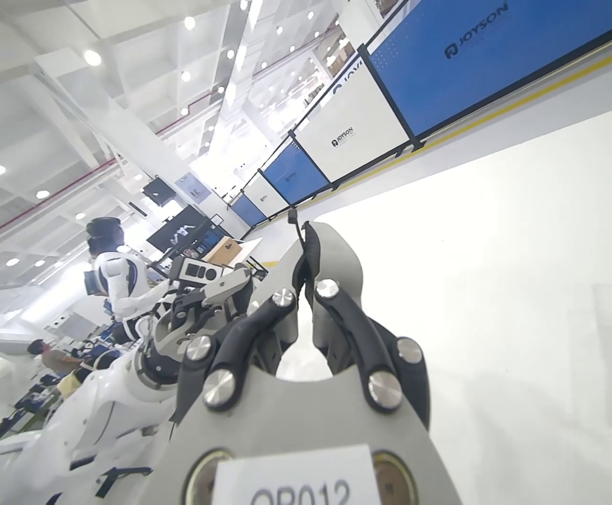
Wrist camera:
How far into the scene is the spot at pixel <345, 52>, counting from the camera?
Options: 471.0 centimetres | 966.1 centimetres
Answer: 471.0 centimetres
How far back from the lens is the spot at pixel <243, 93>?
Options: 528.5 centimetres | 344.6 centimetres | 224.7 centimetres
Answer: 528.5 centimetres
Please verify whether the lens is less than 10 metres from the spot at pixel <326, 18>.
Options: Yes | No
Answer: Yes
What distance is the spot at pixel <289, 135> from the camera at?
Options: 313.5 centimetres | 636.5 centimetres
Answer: 313.5 centimetres
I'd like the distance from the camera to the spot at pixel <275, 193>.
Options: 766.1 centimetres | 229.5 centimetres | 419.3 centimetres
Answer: 419.3 centimetres
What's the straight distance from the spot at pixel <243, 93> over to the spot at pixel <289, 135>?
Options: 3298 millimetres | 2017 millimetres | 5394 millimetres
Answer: 3298 millimetres
